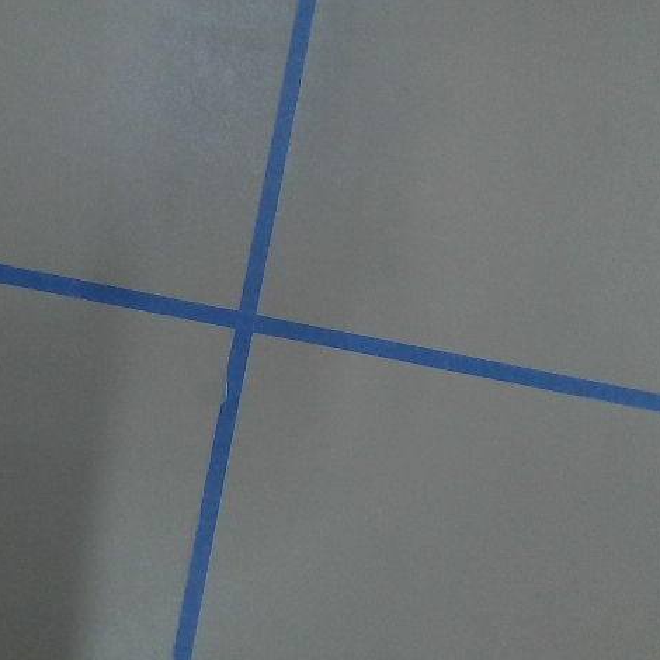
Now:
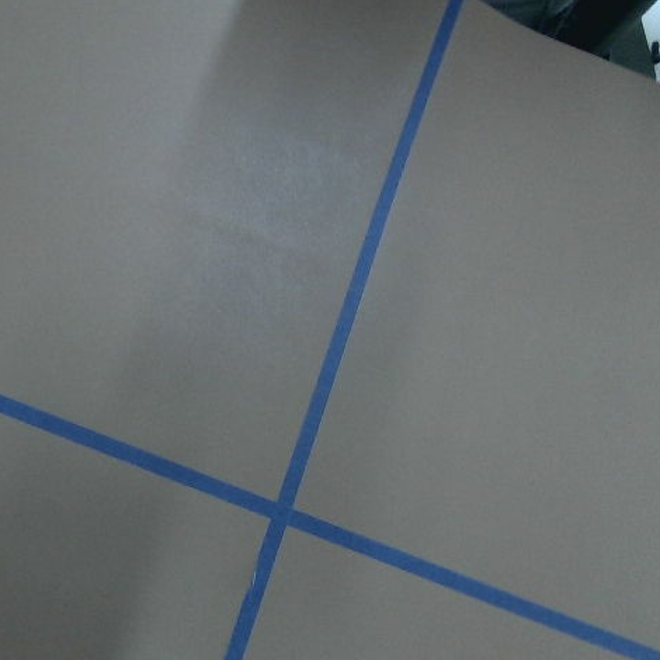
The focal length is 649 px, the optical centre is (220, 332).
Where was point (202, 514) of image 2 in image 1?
[161, 336]
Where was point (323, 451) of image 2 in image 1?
[282, 249]
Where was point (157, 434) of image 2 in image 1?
[97, 261]
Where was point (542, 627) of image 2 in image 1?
[534, 391]
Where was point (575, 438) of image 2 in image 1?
[556, 191]
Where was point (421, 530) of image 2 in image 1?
[397, 314]
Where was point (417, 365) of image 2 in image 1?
[375, 138]
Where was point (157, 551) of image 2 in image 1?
[120, 381]
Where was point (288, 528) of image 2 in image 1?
[255, 335]
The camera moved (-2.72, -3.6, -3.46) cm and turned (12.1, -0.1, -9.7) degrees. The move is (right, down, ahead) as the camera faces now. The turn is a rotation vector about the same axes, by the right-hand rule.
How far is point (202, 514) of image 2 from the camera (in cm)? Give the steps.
Match in image 1: (161, 336)
Lens distortion: small
Without the rotation = (161, 336) rotated by (-12.1, 0.1, 9.7) degrees = (149, 464)
Disparity in x = 149 - 202 = -53 px
Pixels from centre = 149 - 220 = -71 px
Depth = (focal length * move right - pixels from centre * move ahead) / disparity = (649 * (-2.72) - (-71) * (-3.46)) / (-53) = (-1765.28 - 245.66) / (-53) = -2010.94 / (-53) = 37.9 cm
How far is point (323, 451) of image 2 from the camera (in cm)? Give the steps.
Match in image 1: (282, 249)
Lens distortion: small
Without the rotation = (282, 249) rotated by (-12.1, 0.1, 9.7) degrees = (284, 398)
Disparity in y = 398 - 451 = -53 px
Pixels from centre = 398 - 332 = 66 px
Depth = (focal length * move down - pixels from centre * move ahead) / disparity = (649 * (-3.6) - 66 * (-3.46)) / (-53) = (-2336.4 - (-228.36)) / (-53) = -2108.04 / (-53) = 39.8 cm
